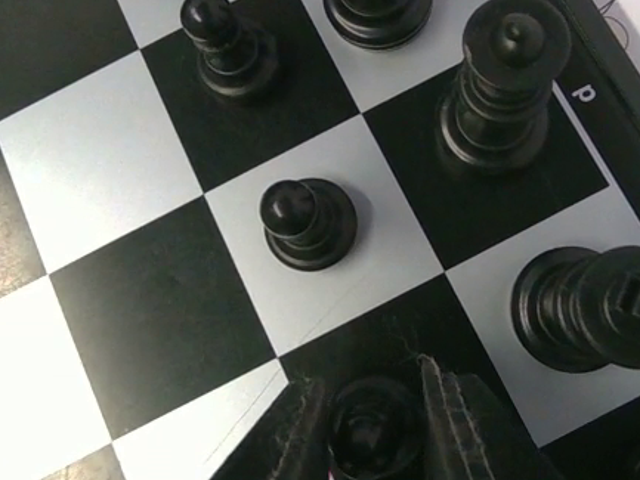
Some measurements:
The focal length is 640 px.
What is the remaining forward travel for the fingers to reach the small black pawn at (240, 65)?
Roughly 1.3 in
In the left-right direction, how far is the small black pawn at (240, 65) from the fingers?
1.0 in to the left
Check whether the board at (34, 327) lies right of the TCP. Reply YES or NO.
NO
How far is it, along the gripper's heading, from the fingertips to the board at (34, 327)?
Roughly 0.7 in
